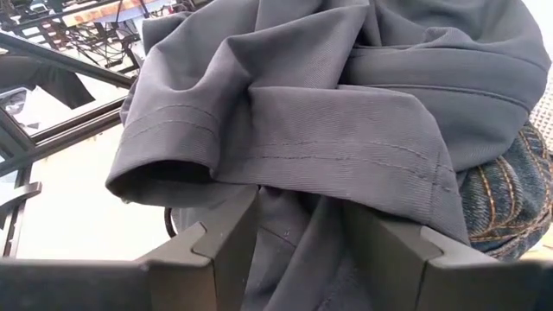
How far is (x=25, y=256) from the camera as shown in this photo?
0.284 m

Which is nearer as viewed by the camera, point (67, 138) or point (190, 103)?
point (190, 103)

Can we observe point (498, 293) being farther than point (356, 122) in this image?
No

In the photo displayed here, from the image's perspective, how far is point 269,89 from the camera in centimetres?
10.7

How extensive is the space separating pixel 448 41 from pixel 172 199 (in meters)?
0.123

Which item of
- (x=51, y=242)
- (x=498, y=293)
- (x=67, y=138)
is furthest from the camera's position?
(x=67, y=138)

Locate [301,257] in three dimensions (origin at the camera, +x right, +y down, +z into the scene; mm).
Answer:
(8, 33, 91)

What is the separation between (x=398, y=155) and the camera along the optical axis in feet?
0.268

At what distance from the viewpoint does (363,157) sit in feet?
0.278

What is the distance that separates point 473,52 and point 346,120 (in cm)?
5.7

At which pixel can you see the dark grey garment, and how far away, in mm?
(297, 215), 99 mm

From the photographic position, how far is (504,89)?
0.103 m

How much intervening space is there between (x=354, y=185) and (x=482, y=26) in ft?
0.350

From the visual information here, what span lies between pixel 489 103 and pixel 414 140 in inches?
1.82

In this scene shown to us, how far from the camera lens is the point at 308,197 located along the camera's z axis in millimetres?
100

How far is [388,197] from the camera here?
0.254ft

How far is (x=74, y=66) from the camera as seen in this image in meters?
0.415

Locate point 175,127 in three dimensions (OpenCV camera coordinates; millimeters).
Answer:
(-35, -10, 98)
